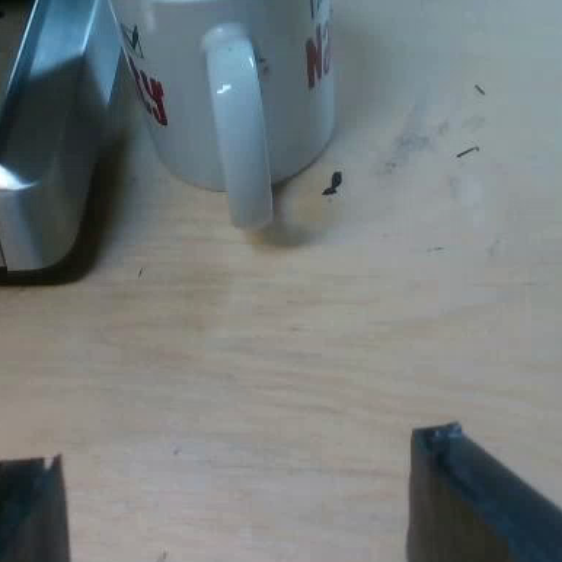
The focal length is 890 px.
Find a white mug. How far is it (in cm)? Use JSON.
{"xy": [227, 66], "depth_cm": 29.1}
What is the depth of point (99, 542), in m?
0.287
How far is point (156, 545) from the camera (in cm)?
28.3
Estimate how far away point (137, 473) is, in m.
0.299
